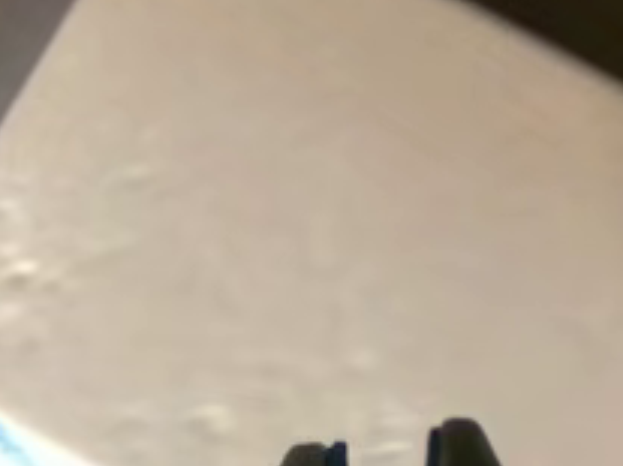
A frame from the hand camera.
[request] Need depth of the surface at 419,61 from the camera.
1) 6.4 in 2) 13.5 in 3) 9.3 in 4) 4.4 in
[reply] 3
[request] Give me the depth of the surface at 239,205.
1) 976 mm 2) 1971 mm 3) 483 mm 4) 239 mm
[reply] 4
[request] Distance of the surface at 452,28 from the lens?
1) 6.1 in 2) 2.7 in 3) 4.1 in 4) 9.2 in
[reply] 4
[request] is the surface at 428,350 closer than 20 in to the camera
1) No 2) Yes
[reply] 2
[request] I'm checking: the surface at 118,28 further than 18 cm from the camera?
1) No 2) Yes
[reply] 2
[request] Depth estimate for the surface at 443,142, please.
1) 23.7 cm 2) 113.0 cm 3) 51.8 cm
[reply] 1
